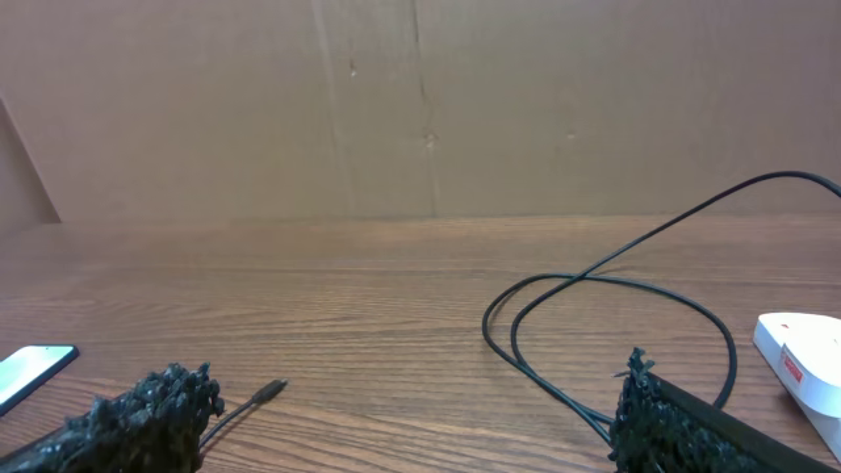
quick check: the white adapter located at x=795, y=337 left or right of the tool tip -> right
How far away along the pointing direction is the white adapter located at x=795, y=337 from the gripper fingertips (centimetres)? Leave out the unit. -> 17.8
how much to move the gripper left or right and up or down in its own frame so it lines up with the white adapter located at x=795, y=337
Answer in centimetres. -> 27.4 to the right / 12.4 down
